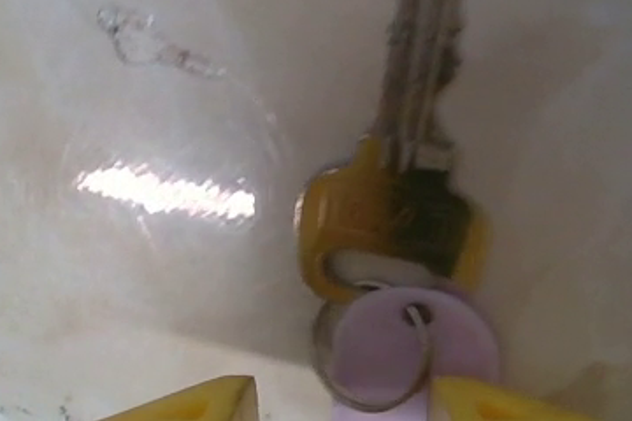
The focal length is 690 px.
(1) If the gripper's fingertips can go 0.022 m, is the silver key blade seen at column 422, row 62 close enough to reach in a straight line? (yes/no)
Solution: no
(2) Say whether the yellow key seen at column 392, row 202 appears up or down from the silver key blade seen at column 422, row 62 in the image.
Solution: down
